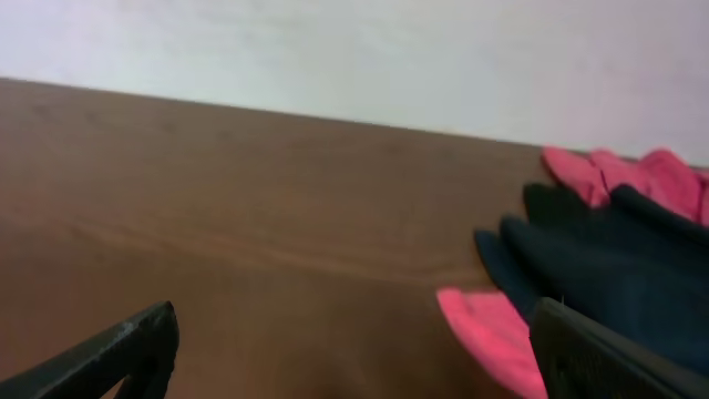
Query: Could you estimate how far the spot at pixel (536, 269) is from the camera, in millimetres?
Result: 312
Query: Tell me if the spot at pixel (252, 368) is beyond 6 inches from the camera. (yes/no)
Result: Yes.
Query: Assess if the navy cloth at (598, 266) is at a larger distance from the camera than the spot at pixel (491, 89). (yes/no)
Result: No.
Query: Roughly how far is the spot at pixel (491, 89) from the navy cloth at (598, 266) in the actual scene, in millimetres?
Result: 348
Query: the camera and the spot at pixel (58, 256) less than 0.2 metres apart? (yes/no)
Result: No.
